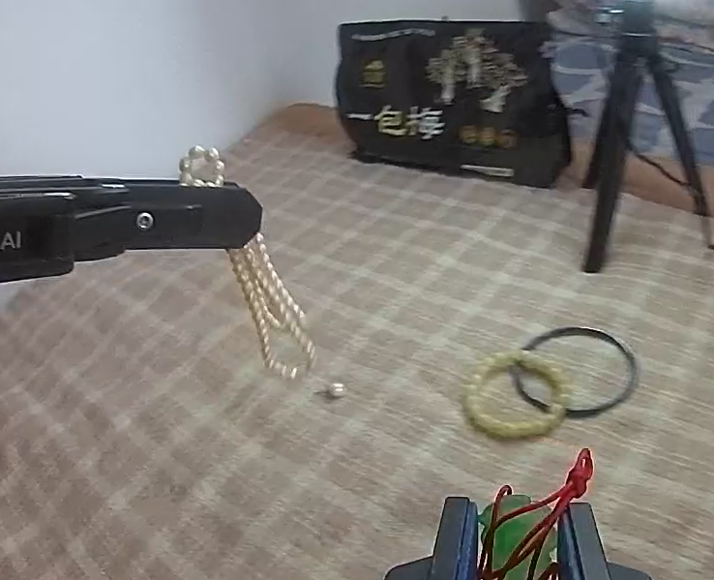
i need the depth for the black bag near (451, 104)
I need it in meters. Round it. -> 0.54 meters
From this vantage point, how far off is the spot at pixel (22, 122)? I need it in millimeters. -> 535 millimeters
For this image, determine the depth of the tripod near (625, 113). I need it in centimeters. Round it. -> 38 centimeters
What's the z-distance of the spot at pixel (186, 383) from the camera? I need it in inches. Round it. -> 15 inches
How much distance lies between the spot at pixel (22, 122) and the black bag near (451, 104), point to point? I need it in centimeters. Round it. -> 44 centimeters
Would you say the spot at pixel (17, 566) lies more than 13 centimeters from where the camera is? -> yes
